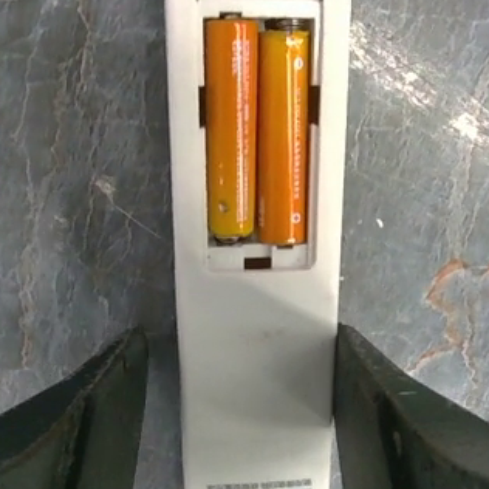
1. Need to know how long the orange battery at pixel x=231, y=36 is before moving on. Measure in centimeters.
4 centimeters, roughly.
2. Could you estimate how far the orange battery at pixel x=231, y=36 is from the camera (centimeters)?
11 centimeters or so.
